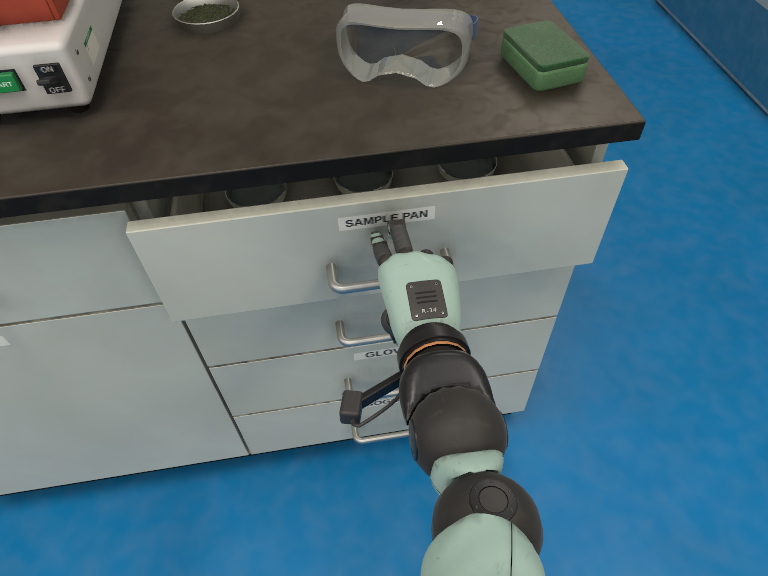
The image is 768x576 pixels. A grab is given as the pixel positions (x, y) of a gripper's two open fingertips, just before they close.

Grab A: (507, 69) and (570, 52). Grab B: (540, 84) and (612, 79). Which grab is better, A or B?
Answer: A

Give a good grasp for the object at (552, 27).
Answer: [[521, 82], [590, 74]]

